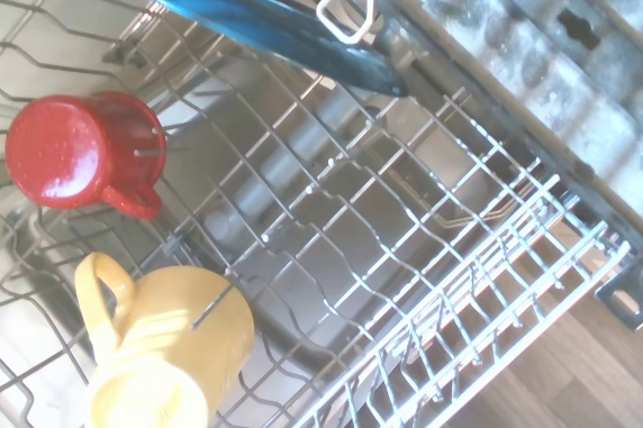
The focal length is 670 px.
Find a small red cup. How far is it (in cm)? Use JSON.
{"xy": [73, 153], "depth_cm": 47.9}
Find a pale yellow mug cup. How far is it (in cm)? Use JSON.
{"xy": [159, 352], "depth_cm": 44.0}
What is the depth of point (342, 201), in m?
0.569
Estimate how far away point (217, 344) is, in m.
0.474
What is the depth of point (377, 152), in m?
0.562
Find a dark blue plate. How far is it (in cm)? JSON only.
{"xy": [246, 9], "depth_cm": 38.5}
